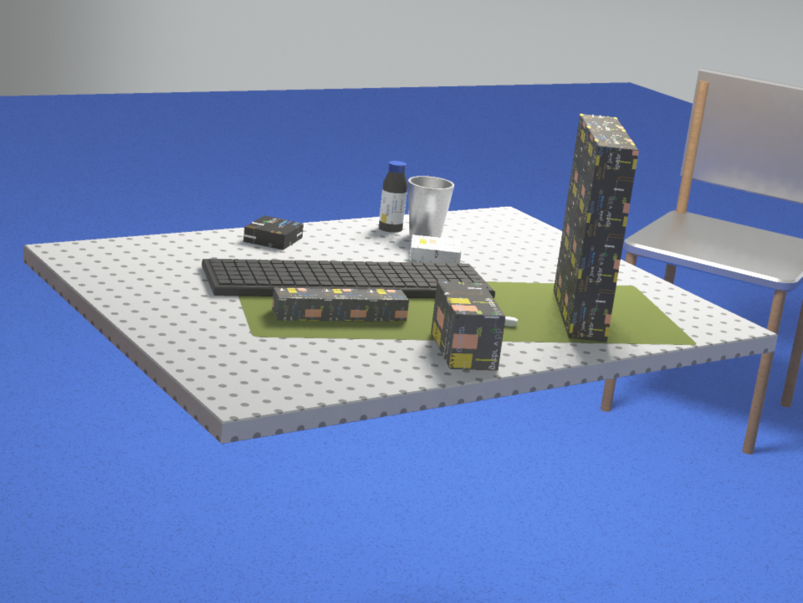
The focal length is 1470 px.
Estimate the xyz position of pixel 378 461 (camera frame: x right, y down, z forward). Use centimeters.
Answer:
(-5.3, 37.0, 338.3)

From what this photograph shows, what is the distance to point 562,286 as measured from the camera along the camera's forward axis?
2232mm

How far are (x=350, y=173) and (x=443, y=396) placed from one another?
3.939 meters

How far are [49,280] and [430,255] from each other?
60.5 centimetres

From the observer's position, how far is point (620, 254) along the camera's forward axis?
2.086 metres

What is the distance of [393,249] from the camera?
243.8 centimetres

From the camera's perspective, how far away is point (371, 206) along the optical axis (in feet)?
17.670

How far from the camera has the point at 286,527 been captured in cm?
304.6

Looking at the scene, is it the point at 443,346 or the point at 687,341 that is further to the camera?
the point at 687,341

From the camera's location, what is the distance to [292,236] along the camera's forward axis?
2396 mm

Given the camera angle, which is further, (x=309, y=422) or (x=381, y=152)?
(x=381, y=152)

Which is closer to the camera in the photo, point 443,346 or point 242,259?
point 443,346

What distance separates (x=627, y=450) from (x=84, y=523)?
1349mm

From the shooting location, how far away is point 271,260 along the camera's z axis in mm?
2265

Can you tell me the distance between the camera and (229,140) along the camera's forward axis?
6.091 meters

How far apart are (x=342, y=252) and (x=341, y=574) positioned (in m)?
0.792

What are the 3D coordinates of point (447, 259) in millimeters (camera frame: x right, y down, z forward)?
(74, -69, 2380)
